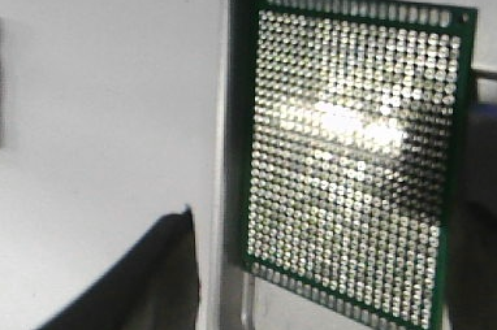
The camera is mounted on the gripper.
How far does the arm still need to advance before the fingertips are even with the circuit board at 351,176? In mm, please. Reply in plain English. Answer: Measured along the approach axis, the fingertips are short of the circuit board at 351,176 by 39mm.
